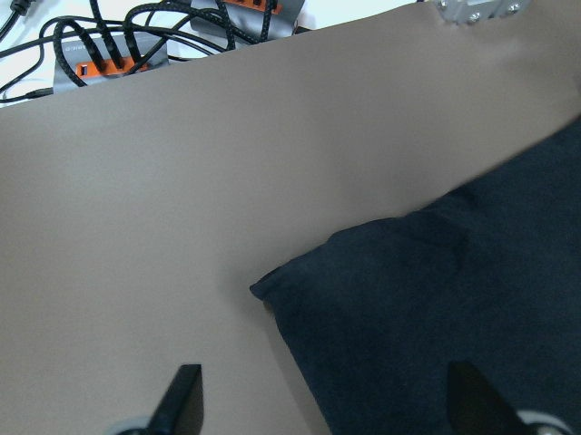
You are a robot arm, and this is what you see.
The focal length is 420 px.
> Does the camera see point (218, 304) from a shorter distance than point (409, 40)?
Yes
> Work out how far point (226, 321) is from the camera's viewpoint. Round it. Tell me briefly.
The distance from the camera to point (226, 321) is 26 cm.
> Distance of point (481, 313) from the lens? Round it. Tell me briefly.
Seen from the camera, point (481, 313) lies at a depth of 25 cm.
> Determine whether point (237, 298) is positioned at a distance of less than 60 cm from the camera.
Yes
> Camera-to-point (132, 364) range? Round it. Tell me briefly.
From the viewpoint of this photo, point (132, 364) is 25 cm away.
